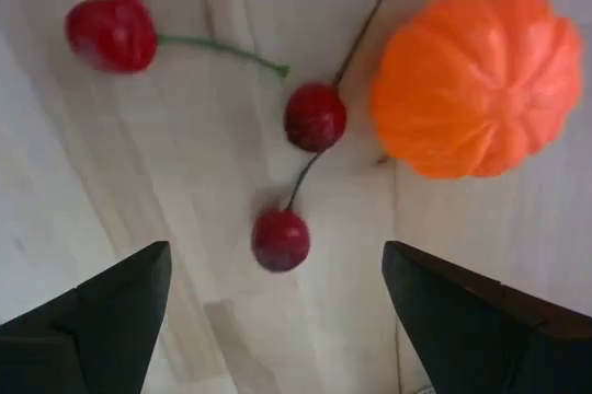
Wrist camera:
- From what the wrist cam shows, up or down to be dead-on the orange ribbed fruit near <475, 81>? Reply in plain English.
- Up in the wrist-cam view.
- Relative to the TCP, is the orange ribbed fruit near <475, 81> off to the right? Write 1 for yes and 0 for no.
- 1
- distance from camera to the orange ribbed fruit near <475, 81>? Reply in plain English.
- The camera is 84 millimetres from the orange ribbed fruit near <475, 81>.
